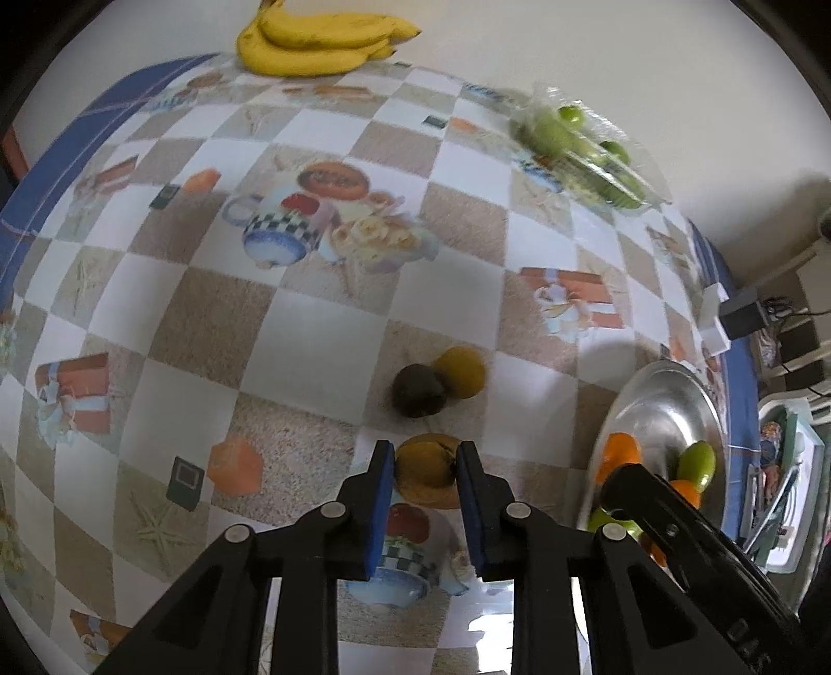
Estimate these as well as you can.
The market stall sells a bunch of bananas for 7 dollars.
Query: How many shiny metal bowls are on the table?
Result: One
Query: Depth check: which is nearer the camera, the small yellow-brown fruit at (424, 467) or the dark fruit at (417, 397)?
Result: The small yellow-brown fruit
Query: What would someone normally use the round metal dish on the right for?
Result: Holding or serving food
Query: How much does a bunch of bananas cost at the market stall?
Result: 7 dollars
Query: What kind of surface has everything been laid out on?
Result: A table with a checkered, printed tablecloth
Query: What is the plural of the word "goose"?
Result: Geese
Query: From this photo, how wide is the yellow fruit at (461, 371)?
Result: 2.4cm
